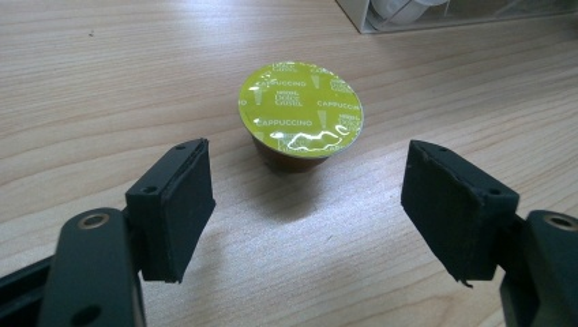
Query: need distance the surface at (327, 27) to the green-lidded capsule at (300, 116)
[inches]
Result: 5.1 inches
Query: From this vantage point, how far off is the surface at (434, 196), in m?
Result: 0.088 meters
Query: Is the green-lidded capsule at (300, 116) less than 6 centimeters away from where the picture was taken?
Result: no
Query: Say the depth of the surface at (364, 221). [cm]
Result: 14.0 centimeters
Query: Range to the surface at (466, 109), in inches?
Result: 7.6 inches
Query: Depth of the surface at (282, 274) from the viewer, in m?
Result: 0.122 meters
